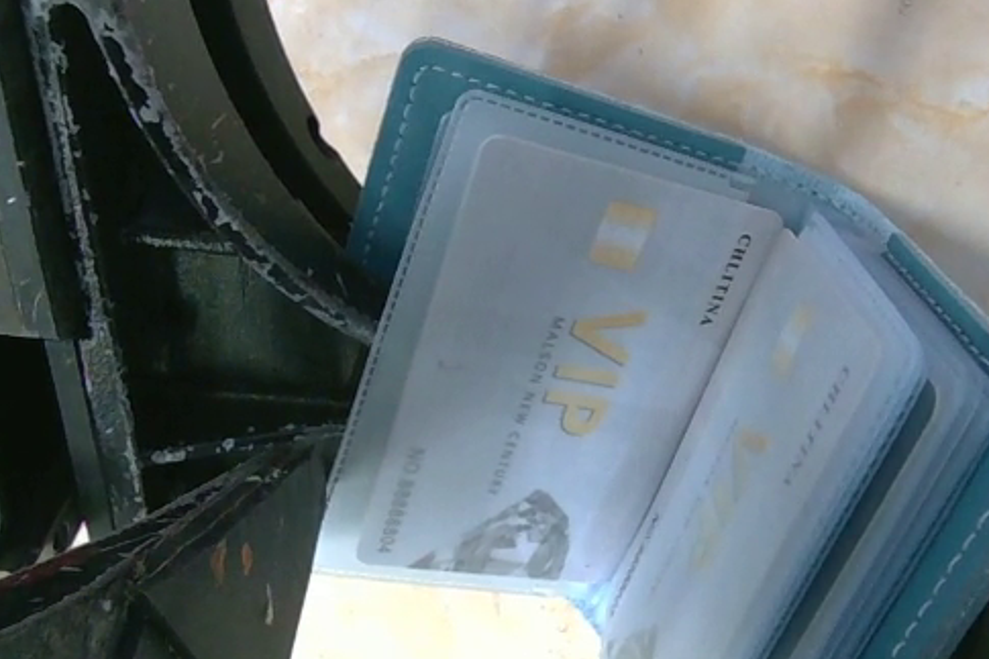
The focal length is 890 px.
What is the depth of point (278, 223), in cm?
12.9
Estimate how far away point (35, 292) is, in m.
0.113
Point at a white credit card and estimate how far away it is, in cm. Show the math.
Pixel: (563, 327)
Edge pixels: (384, 325), (683, 429)
Size in pixels = √((683 - 384)² + (429 - 325)²) = 317 px
Actual size ≈ 5.0 cm
Distance = focal length · actual size / size in pixels = 890 · 5.0 / 317 = 14.0 cm
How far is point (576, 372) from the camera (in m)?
0.138
